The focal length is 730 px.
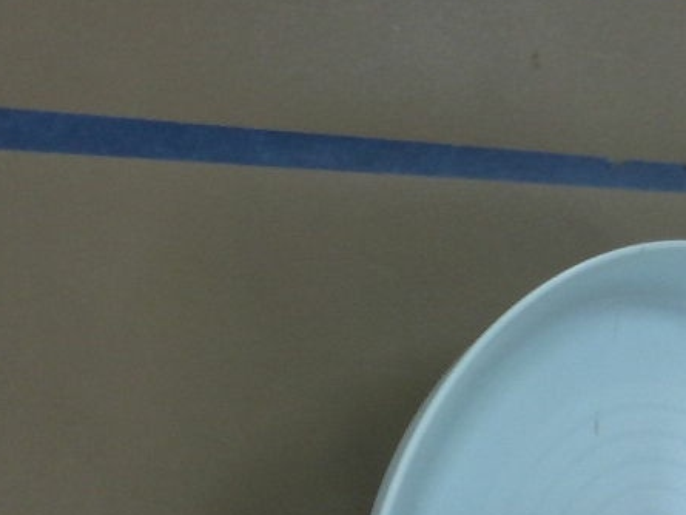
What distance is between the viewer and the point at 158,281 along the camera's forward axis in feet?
0.73

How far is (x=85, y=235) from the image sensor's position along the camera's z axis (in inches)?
8.50

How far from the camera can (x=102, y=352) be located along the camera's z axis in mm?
214

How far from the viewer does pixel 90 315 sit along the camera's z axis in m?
0.21

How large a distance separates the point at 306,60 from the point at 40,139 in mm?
94

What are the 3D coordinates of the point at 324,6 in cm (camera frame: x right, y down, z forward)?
(-0.7, -8.9, 26.4)

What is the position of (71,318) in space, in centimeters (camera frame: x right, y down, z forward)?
(-8.1, 1.8, 21.2)

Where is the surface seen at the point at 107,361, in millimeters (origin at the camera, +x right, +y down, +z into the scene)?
(-71, 31, 214)

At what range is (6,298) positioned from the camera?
0.20m

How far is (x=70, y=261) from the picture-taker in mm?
213

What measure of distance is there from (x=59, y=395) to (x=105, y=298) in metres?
0.03

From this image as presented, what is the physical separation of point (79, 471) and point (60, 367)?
0.03m

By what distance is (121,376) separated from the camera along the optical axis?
0.21 meters

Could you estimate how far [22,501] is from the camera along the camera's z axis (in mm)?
200

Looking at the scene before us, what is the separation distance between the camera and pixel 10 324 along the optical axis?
0.671 ft

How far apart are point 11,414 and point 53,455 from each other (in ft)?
0.06
